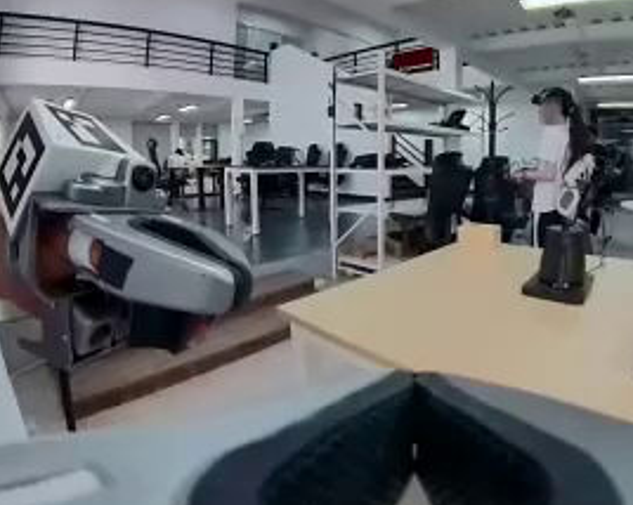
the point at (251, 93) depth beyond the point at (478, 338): 7.67 metres.
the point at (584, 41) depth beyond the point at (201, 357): 1.02 metres.
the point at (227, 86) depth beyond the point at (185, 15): 1.12 metres.
